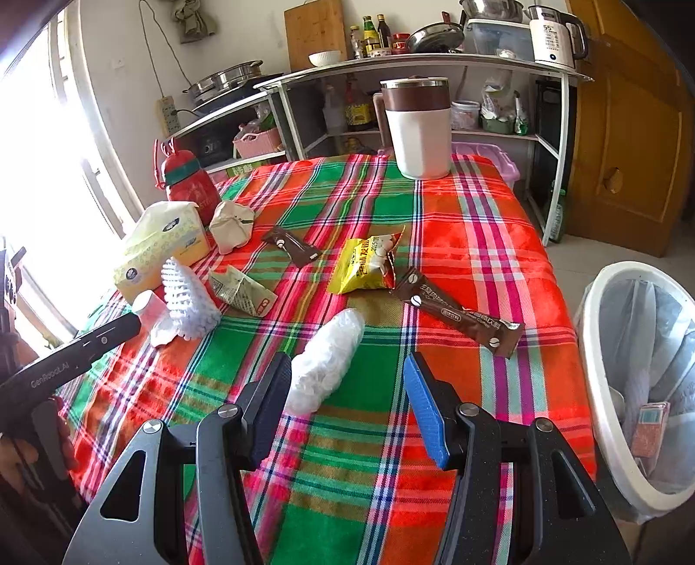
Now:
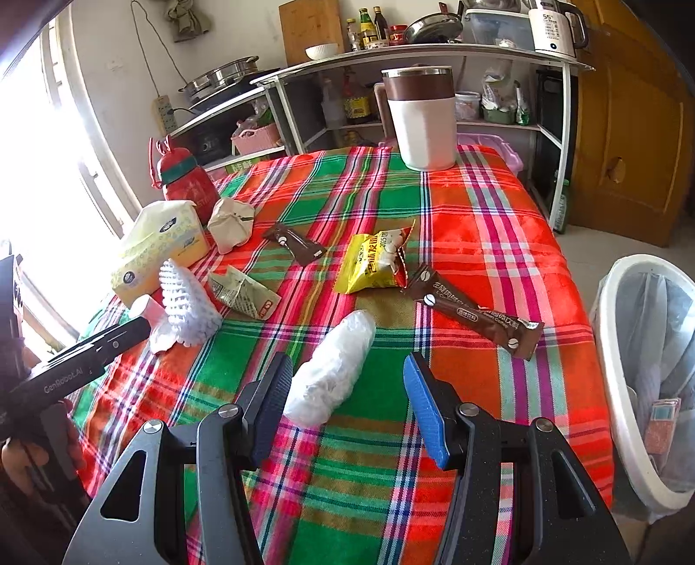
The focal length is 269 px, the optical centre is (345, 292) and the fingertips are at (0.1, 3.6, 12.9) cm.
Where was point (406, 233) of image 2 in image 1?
[396, 238]
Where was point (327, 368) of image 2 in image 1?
[318, 360]
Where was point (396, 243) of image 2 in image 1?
[386, 247]
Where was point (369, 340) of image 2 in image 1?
[358, 336]
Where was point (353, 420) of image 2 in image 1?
[342, 410]
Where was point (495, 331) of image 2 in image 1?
[477, 330]
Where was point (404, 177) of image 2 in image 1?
[399, 185]
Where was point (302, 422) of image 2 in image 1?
[293, 410]
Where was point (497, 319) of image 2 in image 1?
[479, 319]
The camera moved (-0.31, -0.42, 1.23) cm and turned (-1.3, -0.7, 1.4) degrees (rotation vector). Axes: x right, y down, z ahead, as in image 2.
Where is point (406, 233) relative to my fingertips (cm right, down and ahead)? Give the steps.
Match in image 1: (396, 238)
Lens distortion: small
Corrected for the turn = (396, 238) rotated by (1.3, 0.7, -1.4) degrees = (398, 230)
Parallax in x = 398 − 406 = -8 px, too small to triangulate
Depth by eye ≈ 18.2 cm
Right of the camera ≈ 4.3 cm
Down from the camera ≈ -4.2 cm
From the fingertips = (right, down, depth) − fingertips = (4.3, -4.2, 18.2) − (0.1, 3.6, 12.9) = (4.2, -7.8, 5.3) cm
Between the fingers? no
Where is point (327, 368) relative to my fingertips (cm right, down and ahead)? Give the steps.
Match in image 1: (318, 360)
Lens distortion: small
Corrected for the turn = (318, 360) rotated by (1.3, 0.7, -1.4) degrees = (323, 354)
Parallax in y = 354 − 368 = -14 px
Pixels from centre = 354 − 292 = 62 px
Depth = (focal length × move down − pixels from centre × move ahead) ÷ parallax = (269 × (-0.42) − 62 × 1.23) ÷ (-14) = (-112.98 − 76.26) ÷ (-14) = -189.24 ÷ (-14) = 13.5 cm
Right of the camera = (x − centre x) × depth ÷ focal length = (327 − 345) × 13.5 ÷ 269 = -0.9 cm
Down from the camera = (y − centre y) × depth ÷ focal length = (368 − 292) × 13.5 ÷ 269 = 3.8 cm
From the fingertips = (right, down, depth) − fingertips = (-0.9, 3.8, 13.5) − (0.1, 3.6, 12.9) = (-1.0, 0.2, 0.6) cm
Between the fingers? yes
